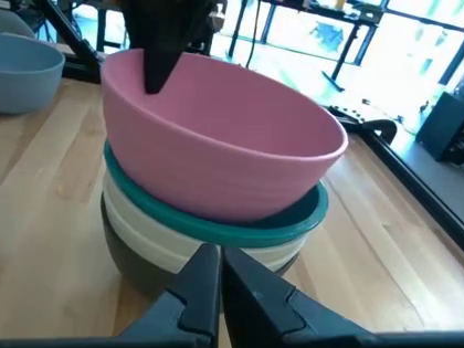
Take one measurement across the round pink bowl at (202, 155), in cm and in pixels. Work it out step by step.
True size ≈ 11.3 cm
Edge pixels: (103, 95), (317, 181)
Size in the image = sqrt((317 - 103)^2 + (181 - 95)^2) = 231 px
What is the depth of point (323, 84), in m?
4.245
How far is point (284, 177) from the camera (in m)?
0.163
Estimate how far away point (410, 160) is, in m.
3.047
